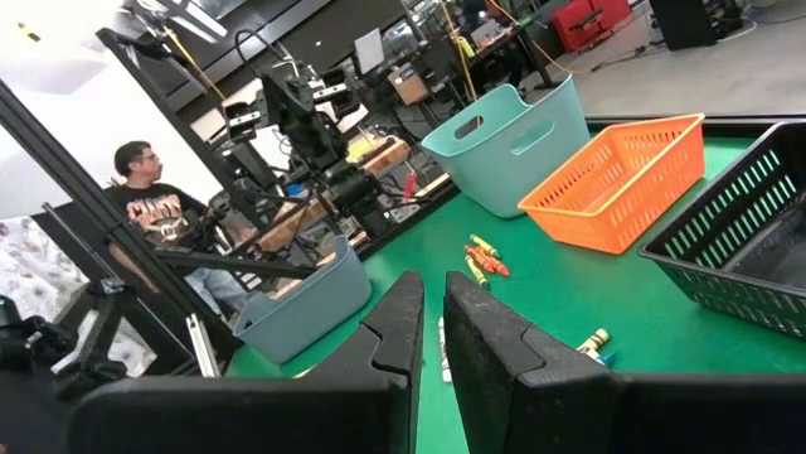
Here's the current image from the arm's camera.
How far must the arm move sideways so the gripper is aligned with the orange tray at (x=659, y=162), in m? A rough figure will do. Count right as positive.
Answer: 0.21
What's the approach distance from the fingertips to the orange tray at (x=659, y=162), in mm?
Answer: 254
